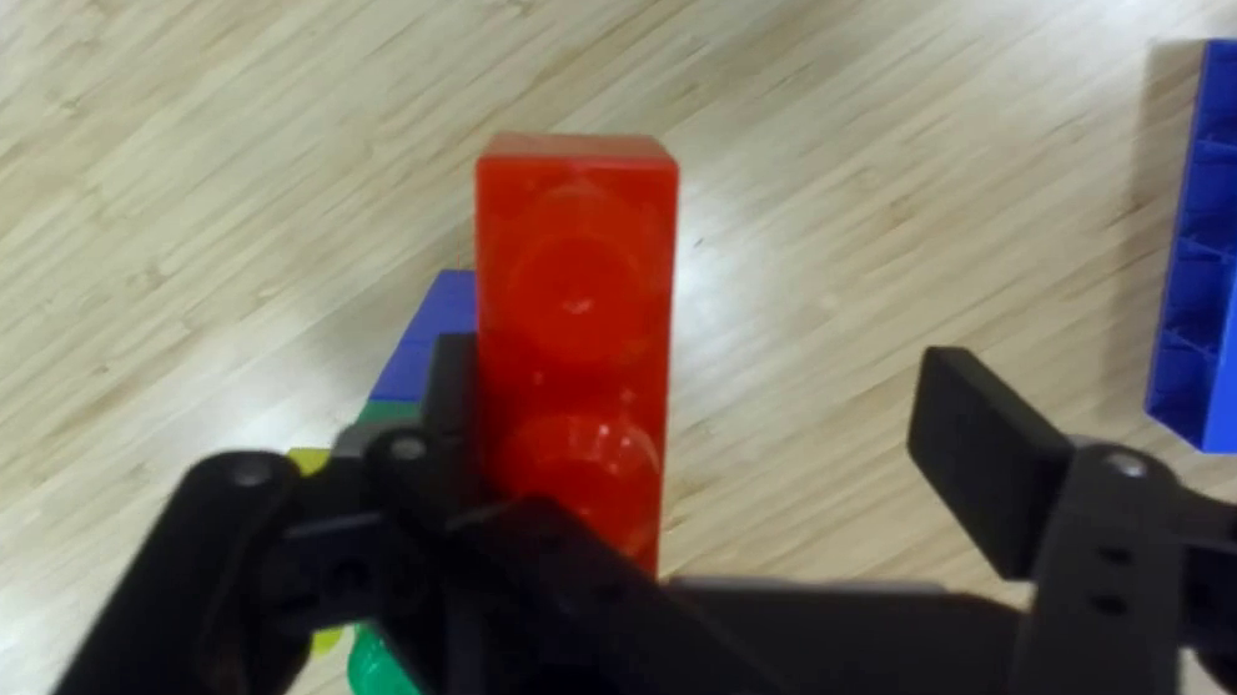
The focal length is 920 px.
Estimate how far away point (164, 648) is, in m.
0.083
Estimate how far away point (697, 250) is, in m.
0.309
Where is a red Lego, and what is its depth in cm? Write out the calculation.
Location: (574, 225)
Edge pixels: (477, 347), (668, 356)
Size in the image = √((668 - 477)² + (356 - 347)²) = 191 px
True size ≈ 3.0 cm
Depth = focal length × true size / size in the image = 920 × 3.0 / 191 = 14.5 cm
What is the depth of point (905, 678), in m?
0.085
